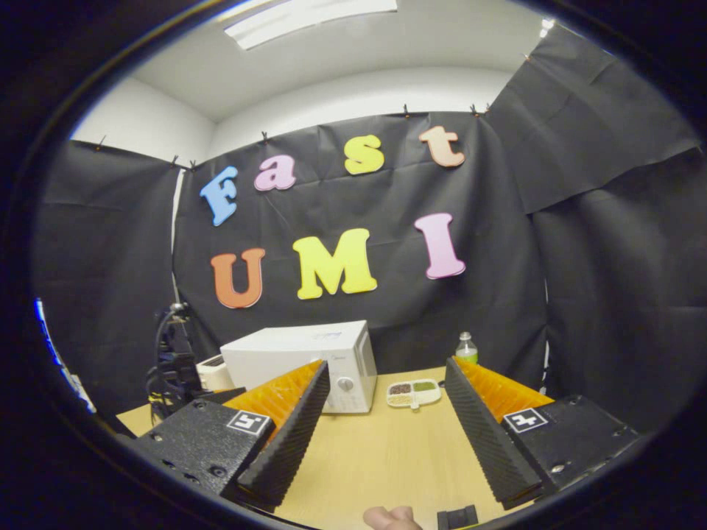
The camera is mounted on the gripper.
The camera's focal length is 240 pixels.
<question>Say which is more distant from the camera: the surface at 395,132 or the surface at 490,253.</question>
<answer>The surface at 395,132.</answer>
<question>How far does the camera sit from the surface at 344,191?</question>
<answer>101.2 cm.</answer>
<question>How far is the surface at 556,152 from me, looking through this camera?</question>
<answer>51.2 cm.</answer>
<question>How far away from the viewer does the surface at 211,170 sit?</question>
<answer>102.6 cm.</answer>
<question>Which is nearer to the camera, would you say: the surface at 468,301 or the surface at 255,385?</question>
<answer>The surface at 255,385.</answer>
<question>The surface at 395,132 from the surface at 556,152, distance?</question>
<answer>78.2 cm.</answer>
